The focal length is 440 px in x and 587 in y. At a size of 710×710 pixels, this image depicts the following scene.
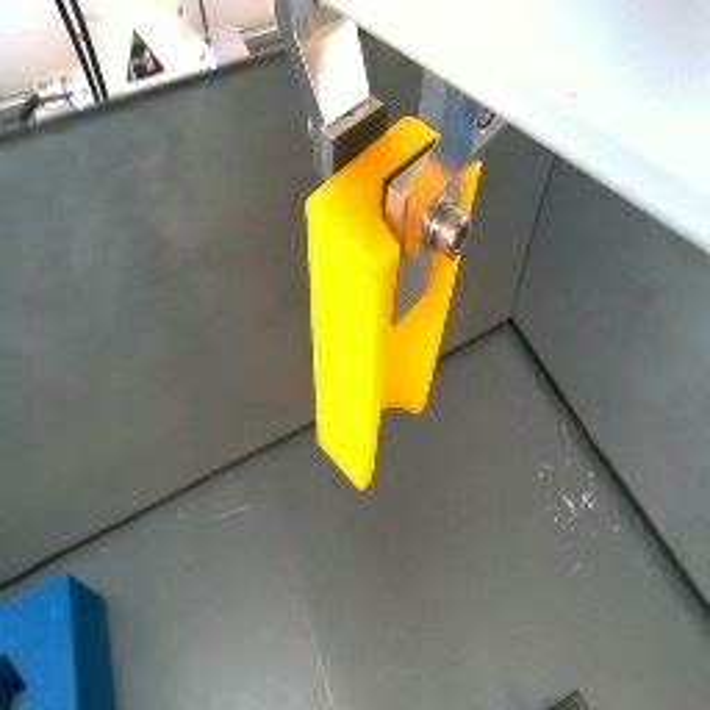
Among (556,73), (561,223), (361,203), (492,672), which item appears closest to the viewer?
(556,73)

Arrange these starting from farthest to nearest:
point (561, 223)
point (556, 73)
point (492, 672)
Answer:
point (561, 223) > point (492, 672) > point (556, 73)

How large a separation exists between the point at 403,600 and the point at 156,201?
0.903 feet

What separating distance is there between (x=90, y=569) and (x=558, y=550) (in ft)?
1.136

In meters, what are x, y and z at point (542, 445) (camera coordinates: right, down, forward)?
(0.163, 0.054, 0.359)

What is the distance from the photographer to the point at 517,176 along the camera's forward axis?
0.393 m

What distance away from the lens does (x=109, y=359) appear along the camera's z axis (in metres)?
0.309

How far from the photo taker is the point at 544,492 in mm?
341

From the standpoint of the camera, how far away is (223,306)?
329mm

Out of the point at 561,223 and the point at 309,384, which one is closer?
the point at 309,384

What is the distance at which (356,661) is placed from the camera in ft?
0.947

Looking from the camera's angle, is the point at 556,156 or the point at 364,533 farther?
the point at 556,156

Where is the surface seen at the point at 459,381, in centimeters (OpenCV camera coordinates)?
(10.1, 1.6, 38.9)

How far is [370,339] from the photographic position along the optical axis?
0.440 ft

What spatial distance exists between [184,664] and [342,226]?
0.884 feet

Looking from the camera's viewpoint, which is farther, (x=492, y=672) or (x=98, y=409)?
(x=98, y=409)

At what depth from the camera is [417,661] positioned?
11.35 inches

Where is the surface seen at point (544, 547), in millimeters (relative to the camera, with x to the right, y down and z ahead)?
(148, 106, 322)

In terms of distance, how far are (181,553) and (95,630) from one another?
6.3 centimetres

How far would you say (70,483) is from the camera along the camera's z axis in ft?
1.021

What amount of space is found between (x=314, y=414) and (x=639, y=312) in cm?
26.7

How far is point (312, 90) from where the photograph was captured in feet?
0.406

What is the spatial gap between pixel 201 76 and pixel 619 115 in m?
0.312
